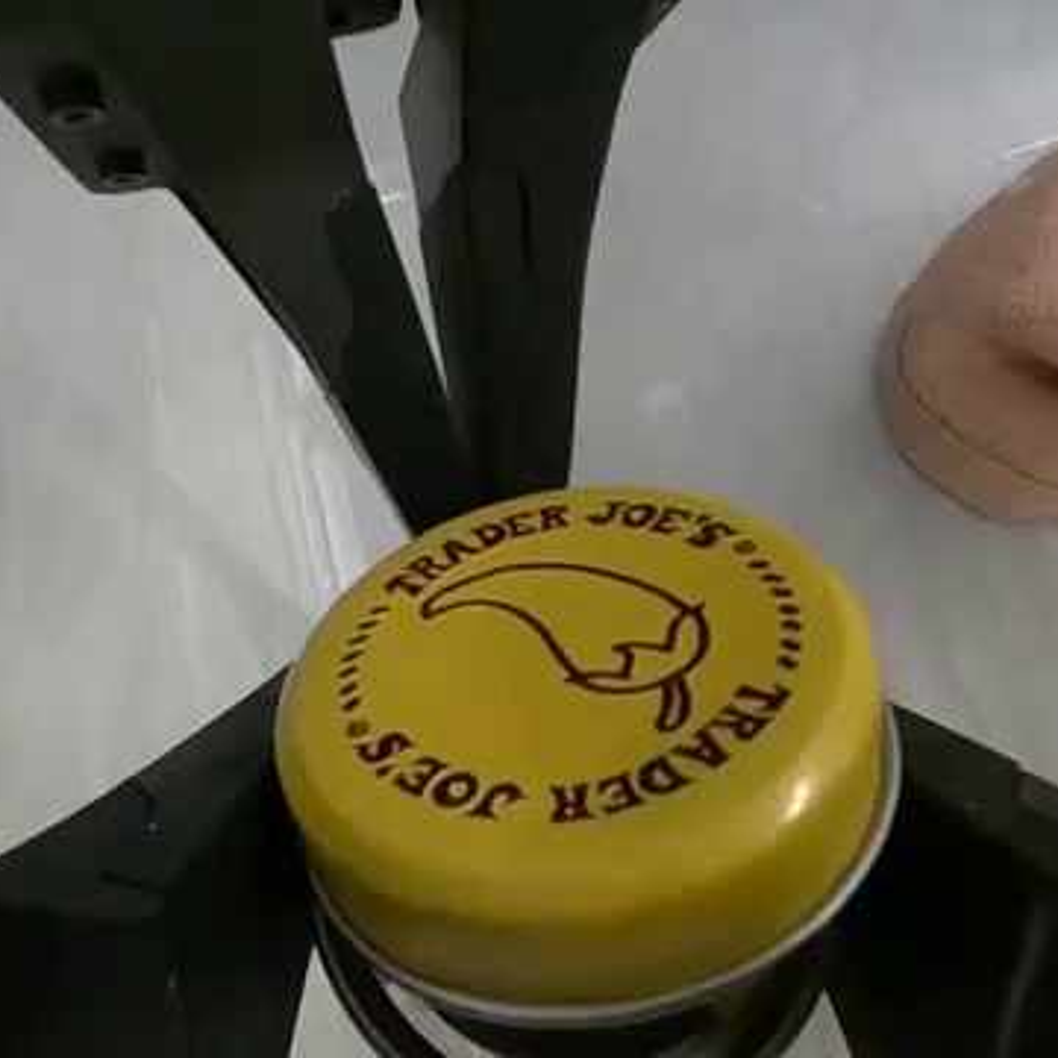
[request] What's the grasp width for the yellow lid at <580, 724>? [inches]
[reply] about 1.8 inches
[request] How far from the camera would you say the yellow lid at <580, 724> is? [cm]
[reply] about 7.0 centimetres
